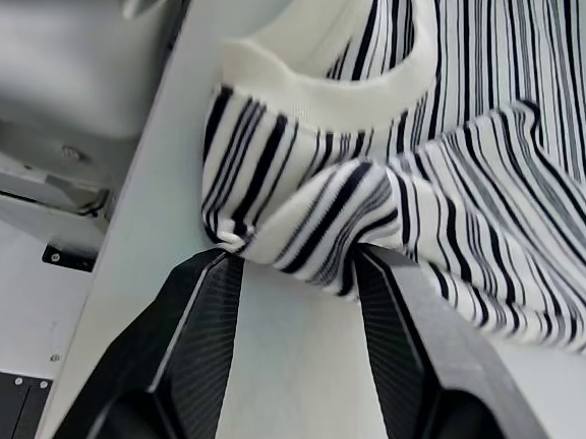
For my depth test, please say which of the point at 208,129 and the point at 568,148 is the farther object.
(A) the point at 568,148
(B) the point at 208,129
(A)
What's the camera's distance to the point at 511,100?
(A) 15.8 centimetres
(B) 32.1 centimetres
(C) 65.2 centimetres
(A)
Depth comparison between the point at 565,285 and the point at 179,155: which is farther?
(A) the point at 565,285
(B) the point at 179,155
(A)
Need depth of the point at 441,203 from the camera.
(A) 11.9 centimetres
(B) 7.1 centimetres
(A)
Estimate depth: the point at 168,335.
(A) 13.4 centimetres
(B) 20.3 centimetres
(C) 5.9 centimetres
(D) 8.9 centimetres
(C)
